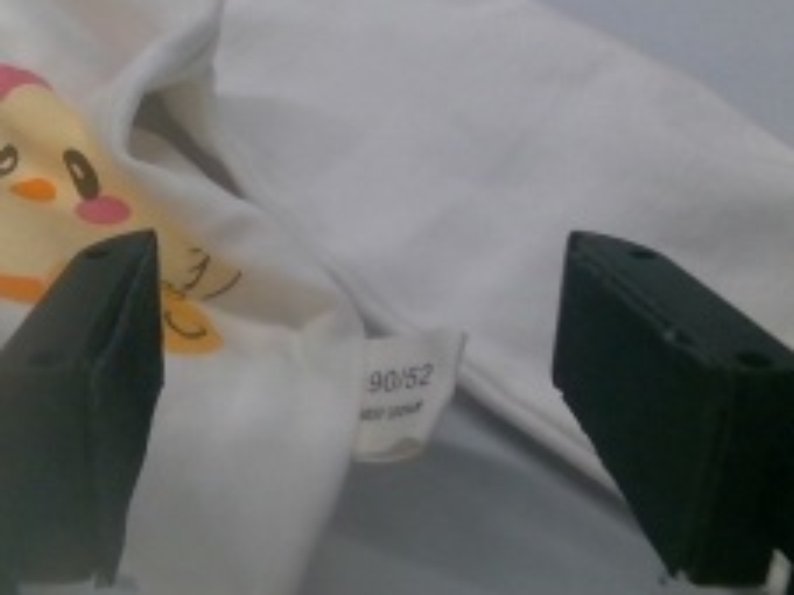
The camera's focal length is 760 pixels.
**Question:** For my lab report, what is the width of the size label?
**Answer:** About 14 millimetres

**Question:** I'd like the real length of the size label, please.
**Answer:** About 22 millimetres

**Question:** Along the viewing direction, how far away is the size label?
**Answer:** About 127 millimetres

